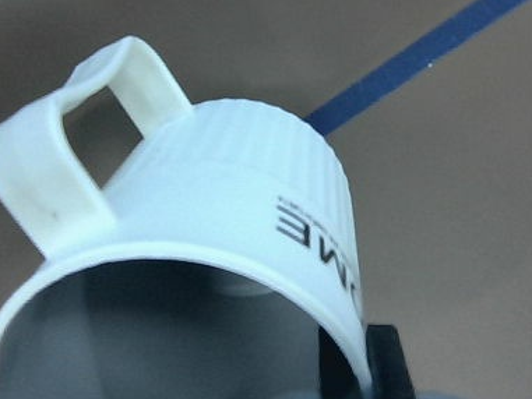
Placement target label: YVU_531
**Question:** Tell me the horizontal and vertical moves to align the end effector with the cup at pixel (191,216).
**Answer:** Go 35 millimetres to the left and 44 millimetres up.

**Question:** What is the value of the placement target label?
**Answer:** YVU_531

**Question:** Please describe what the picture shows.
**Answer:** The picture shows a close view of a white cup with a handle and dark lettering, lying on its side on a brownish-grey surface with a blue stripe, with a black object partly visible at the lower edge.

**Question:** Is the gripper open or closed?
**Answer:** This cannot be determined from the image.

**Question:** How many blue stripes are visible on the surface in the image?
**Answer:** There is one blue stripe visible.

